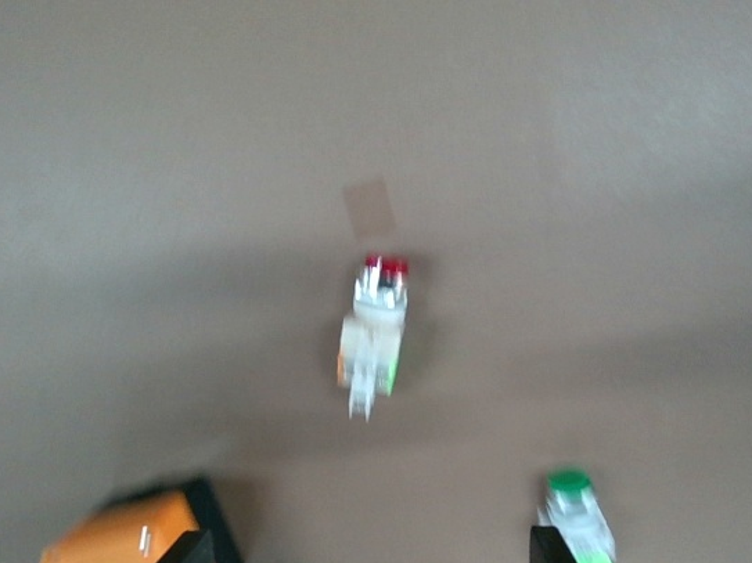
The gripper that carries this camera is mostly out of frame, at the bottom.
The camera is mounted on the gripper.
You point straight at the red button after moving 0.7 cm to the left and 5.3 cm up.
In the wrist camera view, aligning the jaws with the orange box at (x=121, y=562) takes a move of 14.1 cm to the left and 6.6 cm down.
The left-right offset of the green-capped switch with respect to the end effector is 10.7 cm to the right.
For the fingertips to be even with the red button, the arm must advance 11.8 cm.
